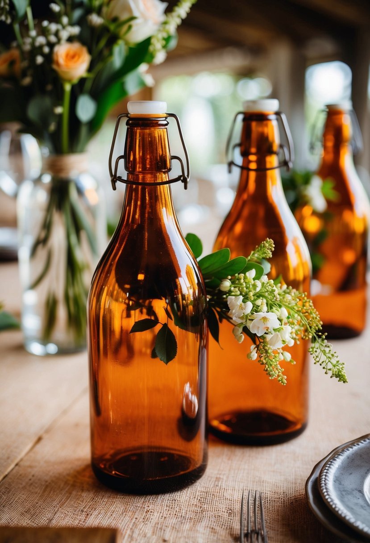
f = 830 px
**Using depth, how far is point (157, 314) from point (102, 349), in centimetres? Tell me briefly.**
The distance from point (157, 314) to point (102, 349) is 5.6 centimeters.

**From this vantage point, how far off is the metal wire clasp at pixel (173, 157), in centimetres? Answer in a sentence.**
The distance between the lens and the metal wire clasp at pixel (173, 157) is 66.1 centimeters.

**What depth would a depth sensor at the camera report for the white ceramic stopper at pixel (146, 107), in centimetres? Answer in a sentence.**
The white ceramic stopper at pixel (146, 107) appears at a camera distance of 63.0 centimeters.

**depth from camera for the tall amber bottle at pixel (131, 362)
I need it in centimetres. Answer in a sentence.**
The distance between the camera and the tall amber bottle at pixel (131, 362) comes out to 66.6 centimeters.

